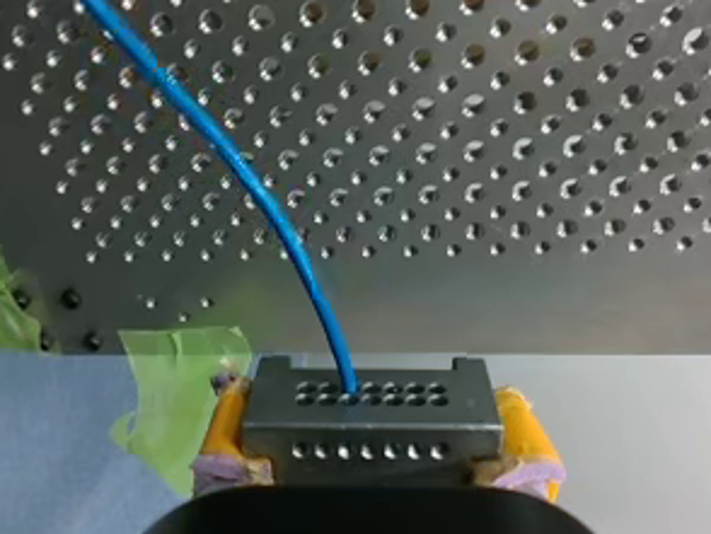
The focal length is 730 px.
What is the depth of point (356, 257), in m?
0.35
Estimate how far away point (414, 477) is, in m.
0.13
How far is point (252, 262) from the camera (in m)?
0.36
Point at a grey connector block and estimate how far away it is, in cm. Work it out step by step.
Pixel: (368, 411)
Opposite edges: (245, 419), (499, 422)
Size in pixels = √((499 − 245)² + (422 − 419)²) = 254 px
Physical size ≈ 4.4 cm
Depth = focal length × physical size / size in pixels = 730 × 4.4 / 254 = 12.6 cm
